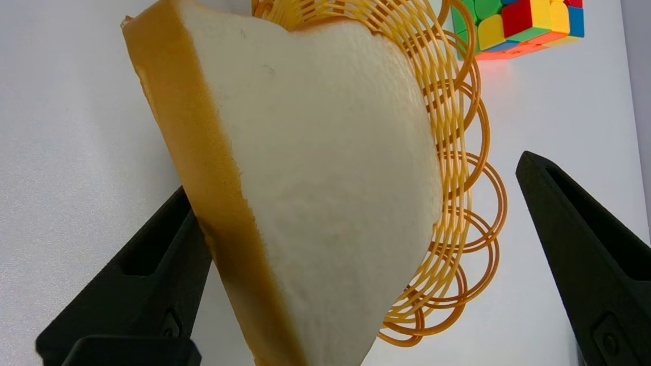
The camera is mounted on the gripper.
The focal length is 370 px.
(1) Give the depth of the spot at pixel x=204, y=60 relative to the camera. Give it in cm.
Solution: The camera is 8.9 cm from the spot at pixel x=204, y=60.
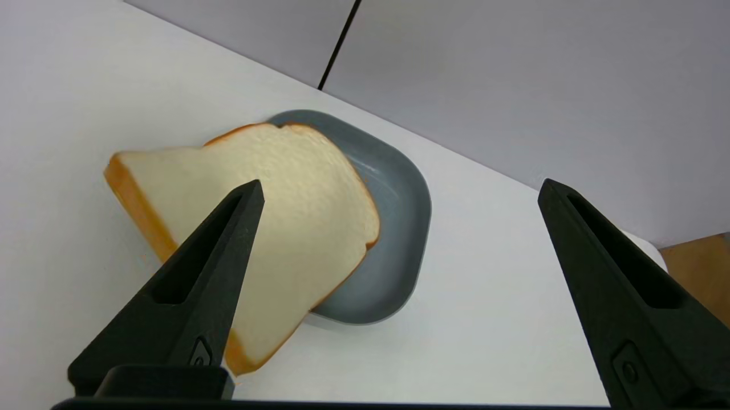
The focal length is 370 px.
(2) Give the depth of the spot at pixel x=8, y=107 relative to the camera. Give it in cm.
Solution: The camera is 21.3 cm from the spot at pixel x=8, y=107.
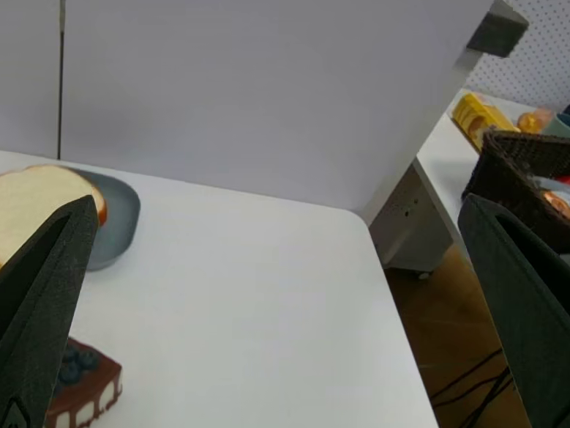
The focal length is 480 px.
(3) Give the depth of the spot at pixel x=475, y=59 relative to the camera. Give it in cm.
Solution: The camera is 54.2 cm from the spot at pixel x=475, y=59.
